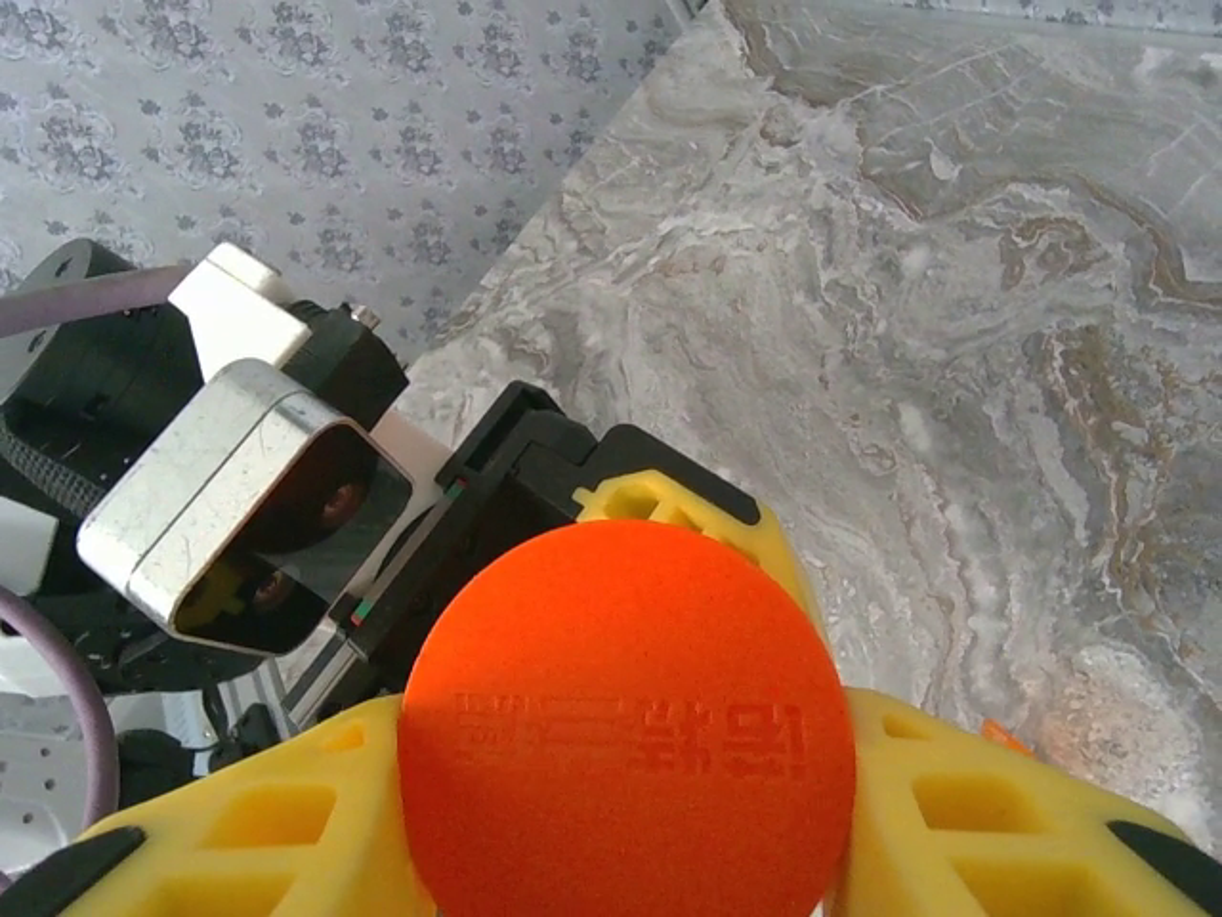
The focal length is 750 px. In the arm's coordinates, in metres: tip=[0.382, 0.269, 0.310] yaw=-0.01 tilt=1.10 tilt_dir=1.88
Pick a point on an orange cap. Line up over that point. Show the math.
Orange cap: at (625, 734)
Where the gripper would land: (622, 741)
Offset right in the image ≈ 0.011 m
Offset up in the image ≈ -0.003 m
Image right, in the arm's axes = (cos(yaw), sin(yaw)) = (cos(-0.01), sin(-0.01)) = (1.000, -0.010)
Image up, in the arm's axes = (-sin(yaw), cos(yaw)) = (0.010, 1.000)
Move = offset right × image right + offset up × image up = 0.011 × (1.000, -0.010) + (-0.003) × (0.010, 1.000) = (0.011, -0.003) m
Goal = tip + move = (0.382, 0.269) + (0.011, -0.003) = (0.393, 0.266) m
Distance to move = √(0.011² + (-0.003)²) = 0.011 m
Lined up before the move (within 0.02 m)? 0.011 < 0.02, so yes
